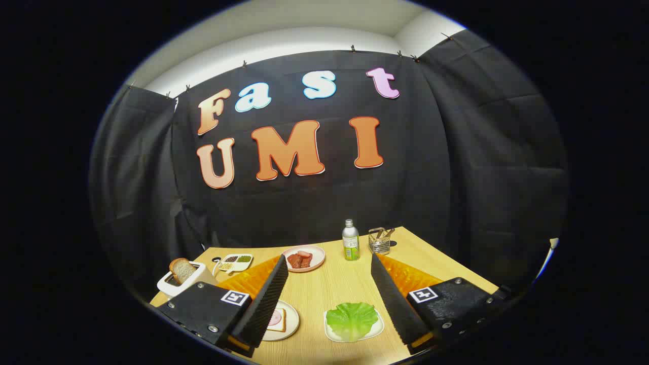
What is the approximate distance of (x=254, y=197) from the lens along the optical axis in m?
0.865

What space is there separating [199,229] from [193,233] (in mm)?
83

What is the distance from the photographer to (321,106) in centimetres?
77.6

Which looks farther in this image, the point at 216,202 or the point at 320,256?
the point at 216,202

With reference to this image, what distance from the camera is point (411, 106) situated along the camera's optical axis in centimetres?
75.7

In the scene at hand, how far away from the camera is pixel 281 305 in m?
0.359

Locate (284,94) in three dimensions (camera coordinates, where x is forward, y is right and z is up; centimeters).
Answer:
(76.5, -24.6, 61.0)

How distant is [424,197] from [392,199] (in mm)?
190

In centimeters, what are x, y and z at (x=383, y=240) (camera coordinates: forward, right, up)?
(57.8, 20.8, -22.2)

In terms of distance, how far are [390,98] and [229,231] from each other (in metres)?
1.352

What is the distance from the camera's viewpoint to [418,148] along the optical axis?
0.780 meters

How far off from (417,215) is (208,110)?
1536 mm

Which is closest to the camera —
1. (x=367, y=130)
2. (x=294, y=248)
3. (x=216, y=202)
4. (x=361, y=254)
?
(x=361, y=254)

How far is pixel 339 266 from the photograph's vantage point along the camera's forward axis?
0.572 m

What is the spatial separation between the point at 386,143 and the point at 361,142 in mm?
134

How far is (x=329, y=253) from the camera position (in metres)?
0.691

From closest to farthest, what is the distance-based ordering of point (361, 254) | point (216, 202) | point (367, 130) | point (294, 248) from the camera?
point (361, 254)
point (294, 248)
point (367, 130)
point (216, 202)

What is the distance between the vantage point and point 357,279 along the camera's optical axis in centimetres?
47.5

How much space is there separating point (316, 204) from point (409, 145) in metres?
0.624

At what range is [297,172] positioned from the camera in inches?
32.84

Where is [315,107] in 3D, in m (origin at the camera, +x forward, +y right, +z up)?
(0.777, -0.071, 0.494)

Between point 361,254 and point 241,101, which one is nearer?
point 361,254

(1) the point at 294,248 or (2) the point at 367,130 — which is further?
(2) the point at 367,130
